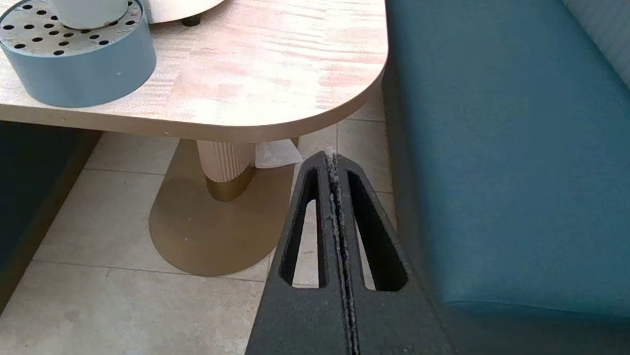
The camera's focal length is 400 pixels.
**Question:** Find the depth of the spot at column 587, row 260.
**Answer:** Along the camera's viewing axis, the spot at column 587, row 260 is 62.5 cm out.

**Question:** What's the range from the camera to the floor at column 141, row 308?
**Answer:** From where the picture was taken, the floor at column 141, row 308 is about 94.7 cm away.

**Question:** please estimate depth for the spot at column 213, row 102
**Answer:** The z-distance from the camera to the spot at column 213, row 102 is 34.8 cm.

